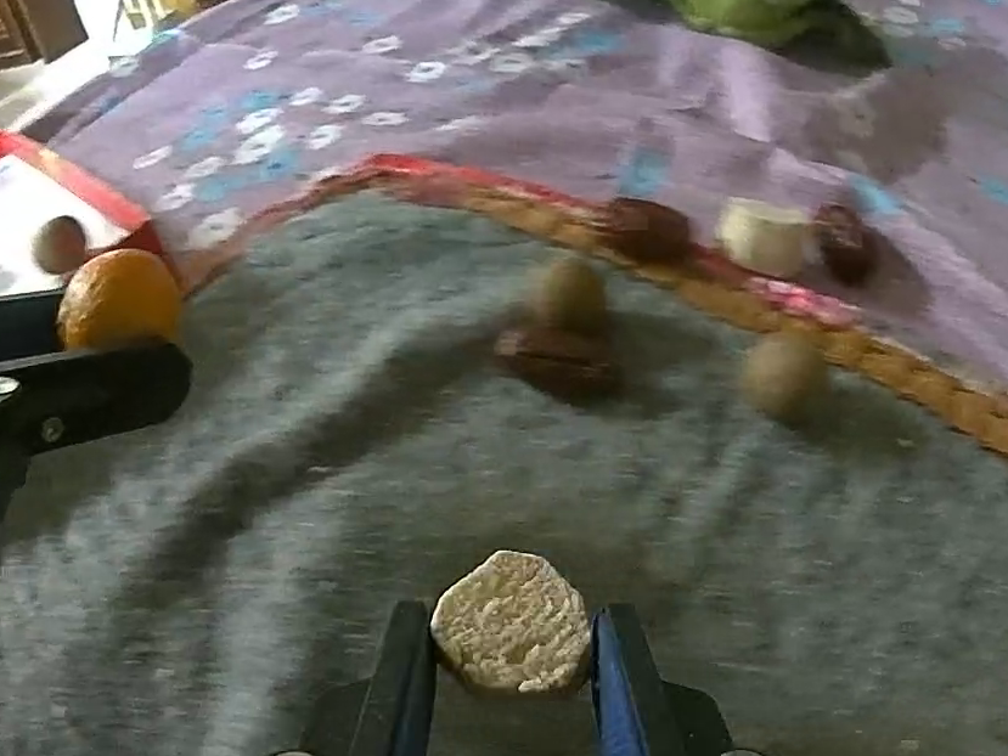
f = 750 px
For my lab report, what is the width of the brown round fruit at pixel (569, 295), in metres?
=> 0.019 metres.
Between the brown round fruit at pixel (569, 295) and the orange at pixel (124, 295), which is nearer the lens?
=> The orange.
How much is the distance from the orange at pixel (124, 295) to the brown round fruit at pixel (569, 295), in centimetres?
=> 10.9 centimetres.
